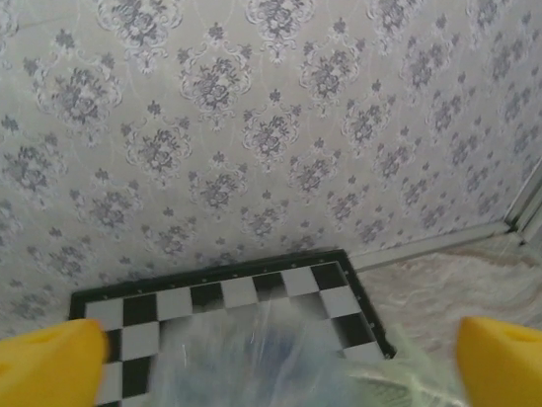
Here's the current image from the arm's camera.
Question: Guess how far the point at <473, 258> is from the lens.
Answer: 24.0in from the camera.

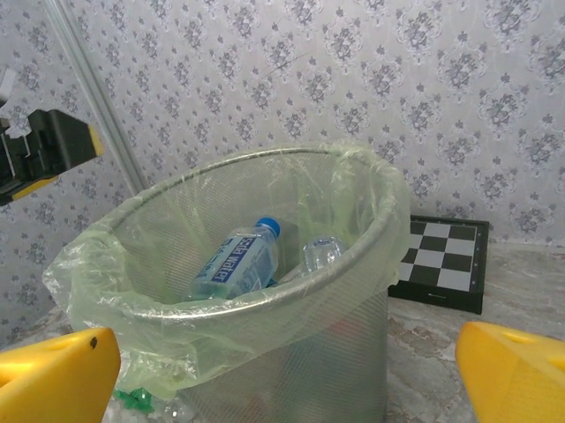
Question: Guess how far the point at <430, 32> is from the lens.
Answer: 19.8in from the camera.

